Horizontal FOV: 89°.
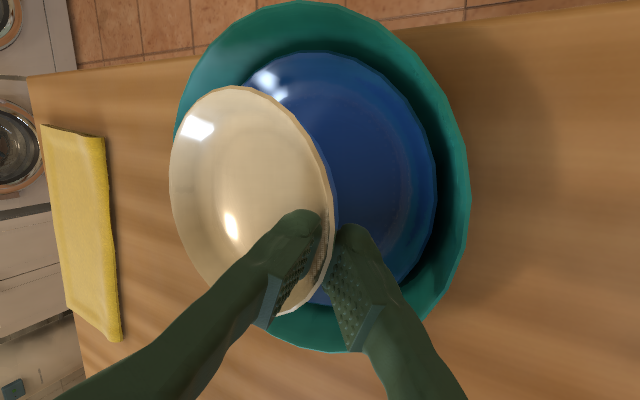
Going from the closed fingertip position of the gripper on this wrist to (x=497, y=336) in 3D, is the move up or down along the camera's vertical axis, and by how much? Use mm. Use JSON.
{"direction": "down", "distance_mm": 53}

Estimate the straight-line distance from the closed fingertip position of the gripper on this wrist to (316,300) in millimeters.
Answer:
71

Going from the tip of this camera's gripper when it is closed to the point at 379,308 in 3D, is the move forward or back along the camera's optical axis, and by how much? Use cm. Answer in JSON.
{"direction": "back", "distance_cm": 3.8}

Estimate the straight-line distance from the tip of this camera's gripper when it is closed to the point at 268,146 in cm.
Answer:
5.0

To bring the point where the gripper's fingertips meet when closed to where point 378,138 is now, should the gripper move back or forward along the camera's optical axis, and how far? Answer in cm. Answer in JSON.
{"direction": "forward", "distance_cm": 4.2}

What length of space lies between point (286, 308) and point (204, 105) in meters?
0.094

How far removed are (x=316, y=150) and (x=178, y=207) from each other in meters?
0.094

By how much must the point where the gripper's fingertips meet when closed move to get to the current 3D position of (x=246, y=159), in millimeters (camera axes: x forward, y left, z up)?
(20, 35, 38)

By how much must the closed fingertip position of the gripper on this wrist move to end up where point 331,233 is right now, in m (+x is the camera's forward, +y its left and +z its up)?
(-0.019, -0.003, 0.007)

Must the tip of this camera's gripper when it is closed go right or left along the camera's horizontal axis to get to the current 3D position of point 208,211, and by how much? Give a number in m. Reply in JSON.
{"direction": "left", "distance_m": 0.060}

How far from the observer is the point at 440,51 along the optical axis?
6.24 inches

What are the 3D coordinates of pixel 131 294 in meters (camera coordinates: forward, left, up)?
(0.366, 0.210, -0.105)

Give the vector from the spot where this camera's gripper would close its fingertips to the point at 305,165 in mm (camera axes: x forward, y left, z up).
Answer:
(1, 7, 33)

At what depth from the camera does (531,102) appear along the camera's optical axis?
0.474 ft

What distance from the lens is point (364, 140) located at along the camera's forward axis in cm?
18.0

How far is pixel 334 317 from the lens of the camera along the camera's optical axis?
7.37 inches

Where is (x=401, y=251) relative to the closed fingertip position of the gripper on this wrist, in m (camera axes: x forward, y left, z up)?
(0.039, -0.042, -0.008)

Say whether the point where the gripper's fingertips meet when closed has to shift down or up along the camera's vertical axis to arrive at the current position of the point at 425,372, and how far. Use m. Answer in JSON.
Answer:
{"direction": "down", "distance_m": 0.023}

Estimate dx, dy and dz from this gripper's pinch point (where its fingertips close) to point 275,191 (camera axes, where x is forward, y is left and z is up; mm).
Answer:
(13, 21, 23)

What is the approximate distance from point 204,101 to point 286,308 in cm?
9.4
